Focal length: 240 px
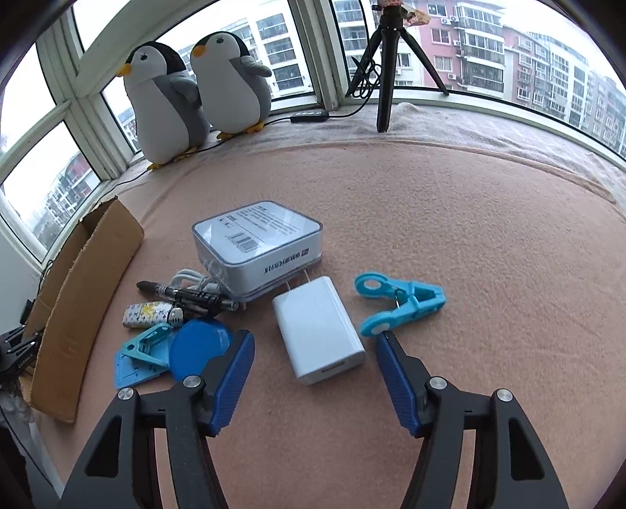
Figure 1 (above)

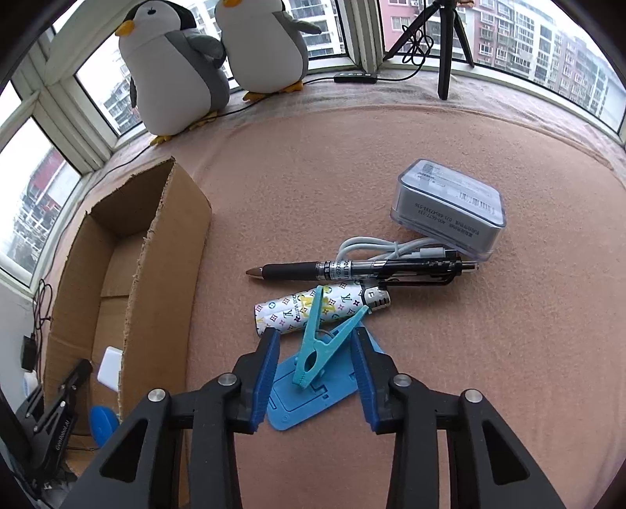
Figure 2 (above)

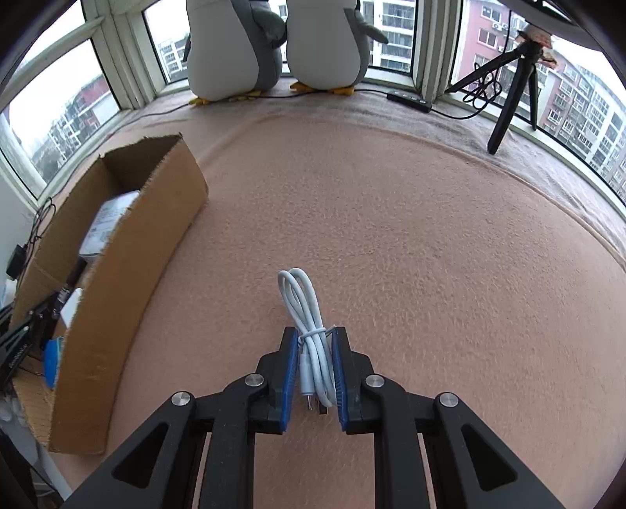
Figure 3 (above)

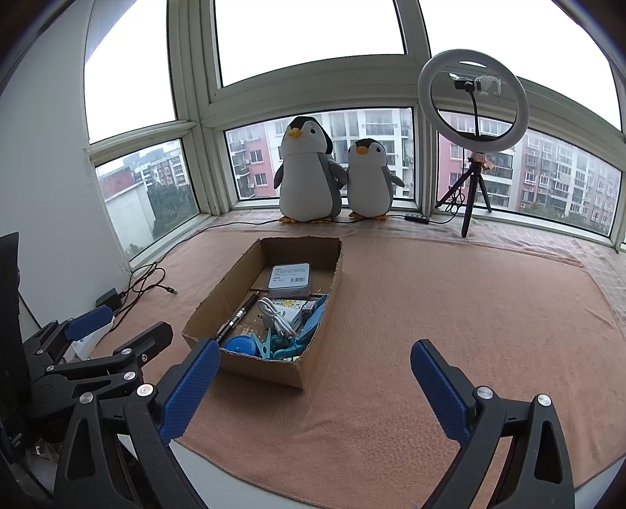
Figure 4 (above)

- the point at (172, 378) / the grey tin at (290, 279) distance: 323mm
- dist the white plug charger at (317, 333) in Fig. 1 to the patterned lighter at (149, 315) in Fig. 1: 143mm
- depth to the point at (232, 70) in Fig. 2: 270mm
